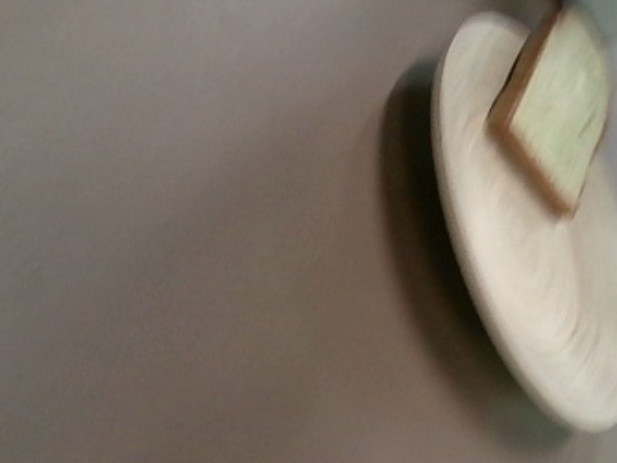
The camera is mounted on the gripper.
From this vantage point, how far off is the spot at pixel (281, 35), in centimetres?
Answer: About 41.6cm from the camera.
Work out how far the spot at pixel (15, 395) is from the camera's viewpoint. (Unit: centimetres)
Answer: Approximately 23.8cm.
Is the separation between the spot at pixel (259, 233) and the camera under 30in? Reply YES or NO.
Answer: YES
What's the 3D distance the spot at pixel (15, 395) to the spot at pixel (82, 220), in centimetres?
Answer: Around 7.4cm.
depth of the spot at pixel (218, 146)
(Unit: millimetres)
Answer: I'd estimate 350mm.
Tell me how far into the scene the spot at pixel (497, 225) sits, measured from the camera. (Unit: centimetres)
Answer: Roughly 52.1cm from the viewpoint.
